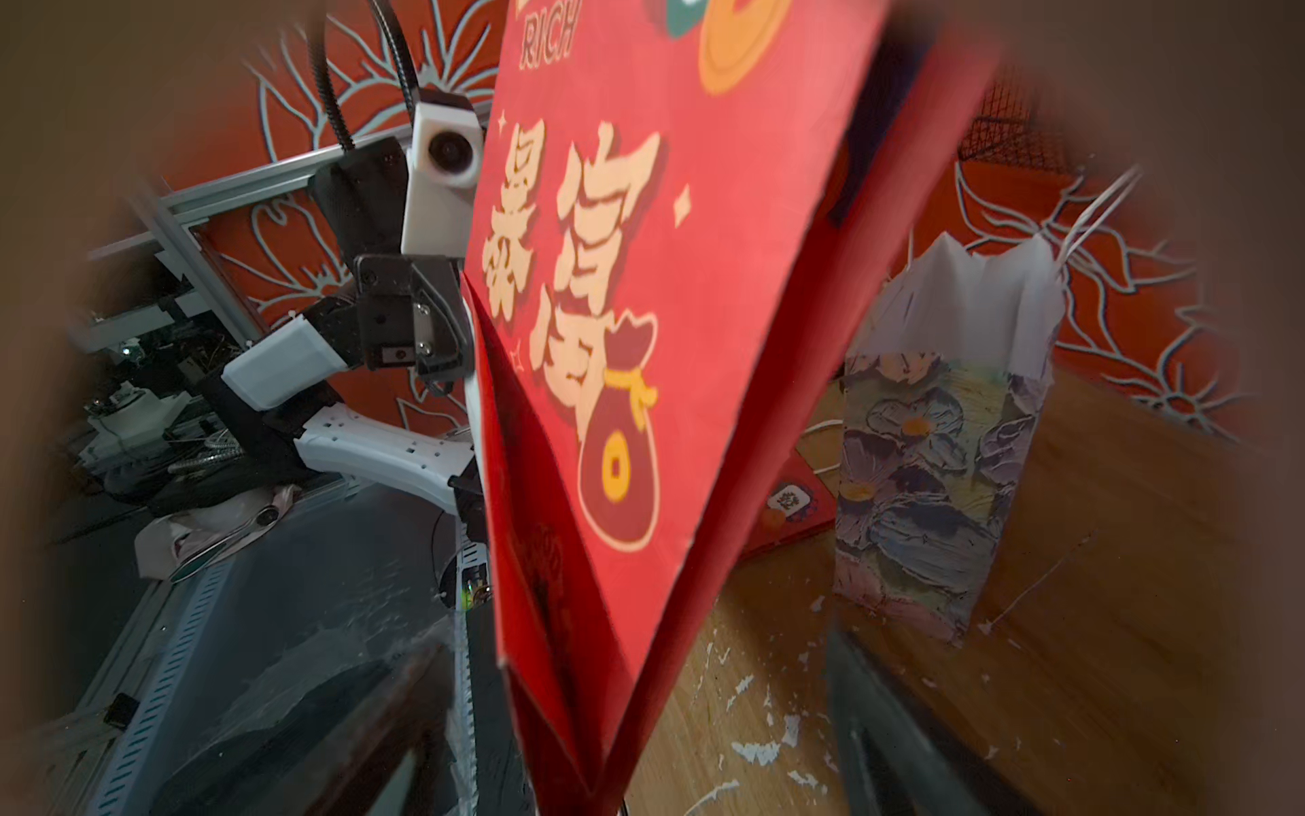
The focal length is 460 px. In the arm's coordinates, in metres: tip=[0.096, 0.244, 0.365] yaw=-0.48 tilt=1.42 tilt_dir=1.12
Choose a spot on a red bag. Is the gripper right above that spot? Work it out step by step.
Red bag: pixel (659, 352)
Where the gripper would land: (641, 658)
Offset right in the picture ≈ 0.014 m
Offset up in the picture ≈ 0.022 m
Picture right, in the arm's axes = (cos(yaw), sin(yaw)) = (cos(-0.48), sin(-0.48)) = (0.887, -0.462)
Picture up, in the arm's axes = (-sin(yaw), cos(yaw)) = (0.462, 0.887)
Move = offset right × picture right + offset up × picture up = 0.014 × (0.887, -0.462) + 0.022 × (0.462, 0.887) = (0.023, 0.013) m
Goal = tip + move = (0.096, 0.244) + (0.023, 0.013) = (0.119, 0.257) m
Length of the move = √(0.023² + 0.013²) = 0.026 m
Lined up (within 0.02 m)? 0.026 ≥ 0.02, so no
